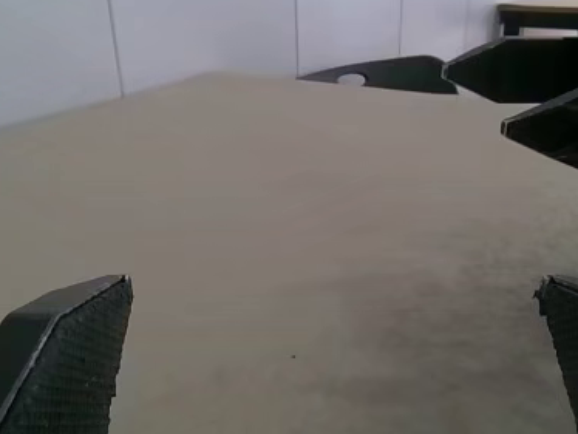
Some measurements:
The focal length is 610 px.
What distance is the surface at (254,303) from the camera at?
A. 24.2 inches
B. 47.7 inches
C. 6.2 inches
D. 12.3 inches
D
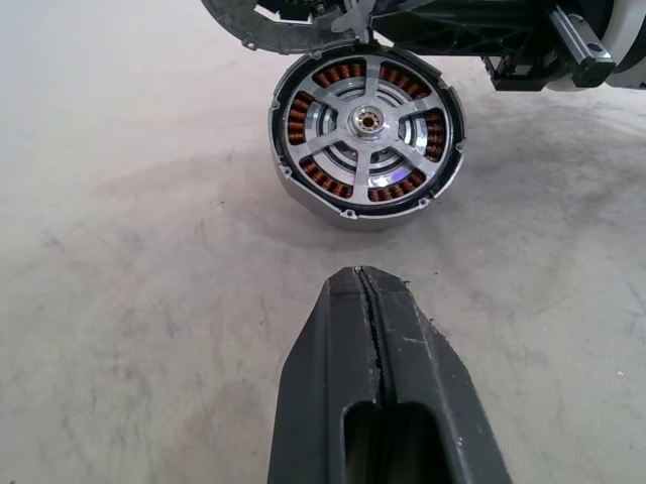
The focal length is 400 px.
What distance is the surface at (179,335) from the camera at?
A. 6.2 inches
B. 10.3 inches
A
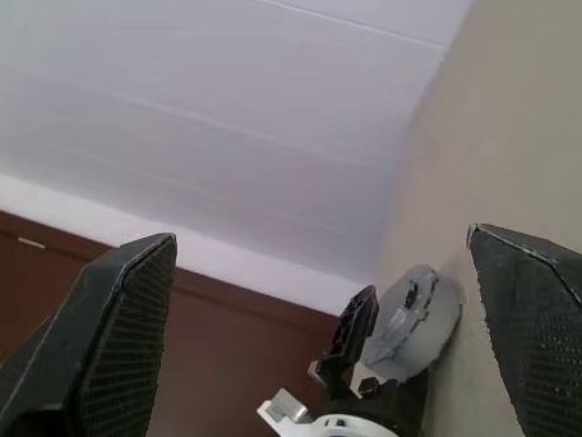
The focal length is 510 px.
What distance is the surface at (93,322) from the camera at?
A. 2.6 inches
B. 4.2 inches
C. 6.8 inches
A
